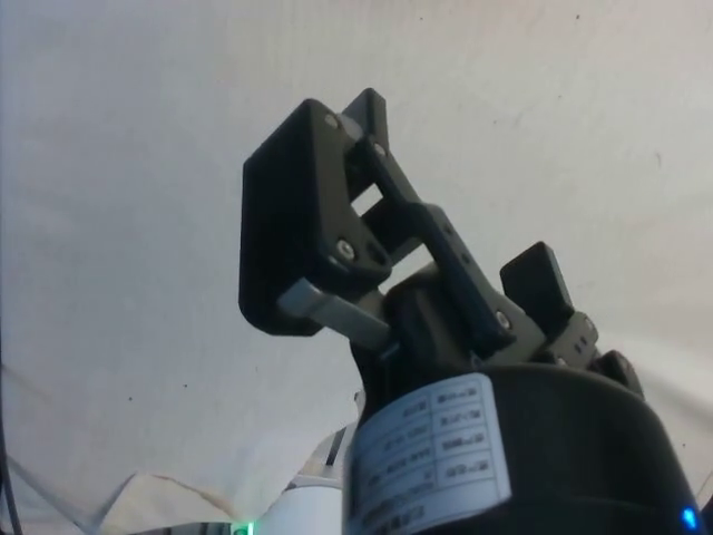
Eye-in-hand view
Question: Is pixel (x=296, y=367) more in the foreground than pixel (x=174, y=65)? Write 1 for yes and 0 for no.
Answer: 0

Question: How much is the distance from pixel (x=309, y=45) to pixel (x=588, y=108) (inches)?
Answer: 9.1

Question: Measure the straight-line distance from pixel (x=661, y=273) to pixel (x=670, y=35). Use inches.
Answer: 8.7

